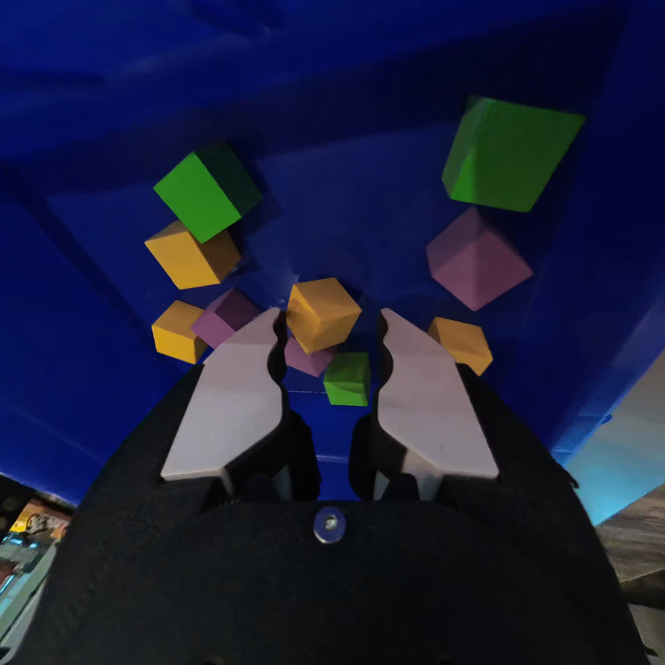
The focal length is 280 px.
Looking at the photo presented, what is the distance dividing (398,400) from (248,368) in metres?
0.048

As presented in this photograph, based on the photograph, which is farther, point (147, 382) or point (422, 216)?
point (147, 382)

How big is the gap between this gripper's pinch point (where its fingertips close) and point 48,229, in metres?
0.169

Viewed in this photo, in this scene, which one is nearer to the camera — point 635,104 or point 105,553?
point 105,553

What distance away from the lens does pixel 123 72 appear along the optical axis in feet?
0.210

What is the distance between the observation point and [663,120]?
0.224 feet

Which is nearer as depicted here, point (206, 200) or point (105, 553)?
point (105, 553)

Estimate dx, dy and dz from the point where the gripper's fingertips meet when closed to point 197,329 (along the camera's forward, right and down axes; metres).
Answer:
(0.014, -0.076, 0.008)

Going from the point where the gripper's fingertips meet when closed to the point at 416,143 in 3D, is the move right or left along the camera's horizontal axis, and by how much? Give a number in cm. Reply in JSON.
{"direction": "right", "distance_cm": 3.1}

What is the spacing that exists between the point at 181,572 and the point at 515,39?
5.88 inches

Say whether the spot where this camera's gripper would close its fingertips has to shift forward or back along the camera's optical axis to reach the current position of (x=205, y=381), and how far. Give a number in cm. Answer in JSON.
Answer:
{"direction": "back", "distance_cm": 5.8}

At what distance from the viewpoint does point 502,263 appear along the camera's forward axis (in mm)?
100

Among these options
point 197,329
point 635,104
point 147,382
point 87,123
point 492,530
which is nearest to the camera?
point 492,530

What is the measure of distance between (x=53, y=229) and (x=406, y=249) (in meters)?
0.196

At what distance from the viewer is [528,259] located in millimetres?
123

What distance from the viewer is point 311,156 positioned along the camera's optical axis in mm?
110

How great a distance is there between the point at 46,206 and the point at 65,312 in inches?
2.39

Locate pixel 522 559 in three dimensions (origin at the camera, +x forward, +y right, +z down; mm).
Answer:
(45, 31, 37)

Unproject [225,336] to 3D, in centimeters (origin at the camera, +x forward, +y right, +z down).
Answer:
(15.6, -6.0, 0.2)

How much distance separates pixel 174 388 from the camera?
8.3cm

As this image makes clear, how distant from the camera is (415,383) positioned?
84 millimetres

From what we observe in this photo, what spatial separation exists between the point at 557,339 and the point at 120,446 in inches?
6.12

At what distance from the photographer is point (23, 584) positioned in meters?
4.103

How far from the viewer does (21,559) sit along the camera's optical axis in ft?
13.725

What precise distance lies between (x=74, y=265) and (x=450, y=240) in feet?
0.713

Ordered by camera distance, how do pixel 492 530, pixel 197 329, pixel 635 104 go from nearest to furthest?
pixel 492 530, pixel 635 104, pixel 197 329

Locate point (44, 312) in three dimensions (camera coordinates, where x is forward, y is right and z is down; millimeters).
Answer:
(162, -168, -12)
